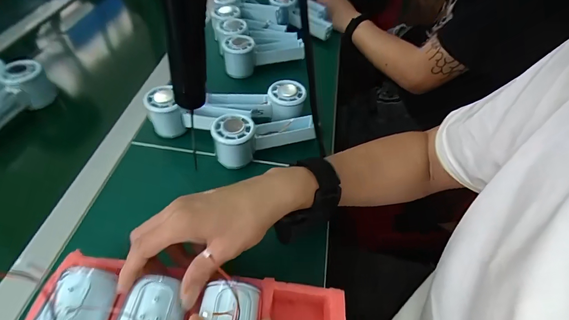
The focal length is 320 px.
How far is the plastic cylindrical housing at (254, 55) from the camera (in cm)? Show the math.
Edge pixels: (223, 58), (303, 46)
True size ≈ 15.5 cm
Size in the image = √((303 - 223)² + (58 - 46)²) = 81 px
Depth = focal length · true size / size in the image = 320 · 15.5 / 81 = 61.2 cm
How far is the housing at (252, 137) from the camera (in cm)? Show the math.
Edge pixels: (214, 145), (312, 122)
True size ≈ 14.6 cm
Size in the image = √((312 - 214)² + (145 - 122)²) = 101 px
Depth = focal length · true size / size in the image = 320 · 14.6 / 101 = 46.3 cm
